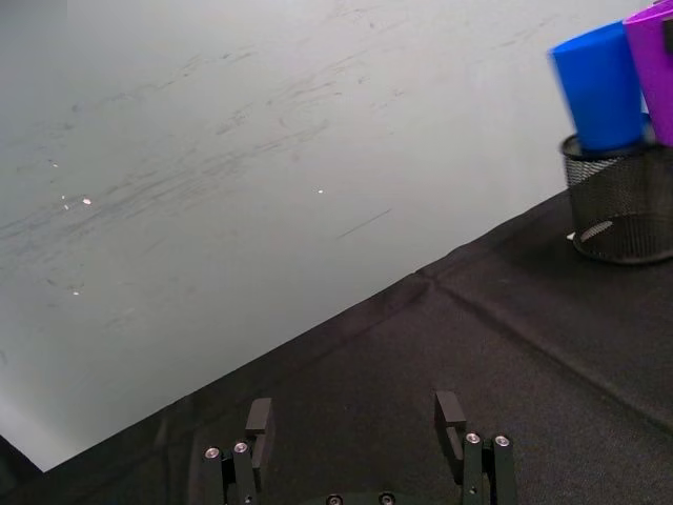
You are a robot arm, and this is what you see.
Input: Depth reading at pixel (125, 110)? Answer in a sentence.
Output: It's about 22.3 inches away.
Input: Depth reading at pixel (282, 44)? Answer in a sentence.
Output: It's about 24.1 inches away.
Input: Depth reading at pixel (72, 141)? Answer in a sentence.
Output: It's about 21.8 inches away.
